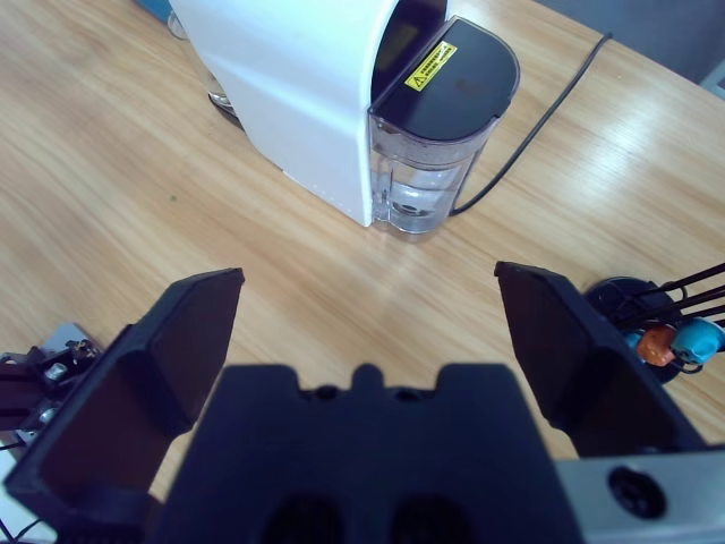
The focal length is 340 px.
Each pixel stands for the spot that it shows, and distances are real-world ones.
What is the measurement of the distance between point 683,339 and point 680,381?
0.127m

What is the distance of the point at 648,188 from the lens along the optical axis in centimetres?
38.0

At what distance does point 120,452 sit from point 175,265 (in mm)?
348

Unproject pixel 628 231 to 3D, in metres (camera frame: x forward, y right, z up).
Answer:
(0.367, 0.282, 0.061)

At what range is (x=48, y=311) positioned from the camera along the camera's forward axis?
1.175 ft

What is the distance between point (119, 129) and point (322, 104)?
0.348m

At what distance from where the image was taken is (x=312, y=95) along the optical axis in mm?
236

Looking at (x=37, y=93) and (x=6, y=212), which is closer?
(x=6, y=212)

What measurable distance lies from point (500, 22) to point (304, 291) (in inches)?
17.85

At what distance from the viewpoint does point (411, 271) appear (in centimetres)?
36.2

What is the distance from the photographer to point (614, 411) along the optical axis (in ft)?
0.232

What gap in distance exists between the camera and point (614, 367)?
0.231 feet

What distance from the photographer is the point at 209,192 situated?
1.293 feet

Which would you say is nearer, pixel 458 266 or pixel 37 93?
pixel 458 266

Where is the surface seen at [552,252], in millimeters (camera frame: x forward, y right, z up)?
(363, 196, 38)

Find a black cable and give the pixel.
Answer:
(547, 115)

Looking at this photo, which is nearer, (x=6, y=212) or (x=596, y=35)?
(x=6, y=212)

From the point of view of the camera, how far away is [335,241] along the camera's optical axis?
1.224ft
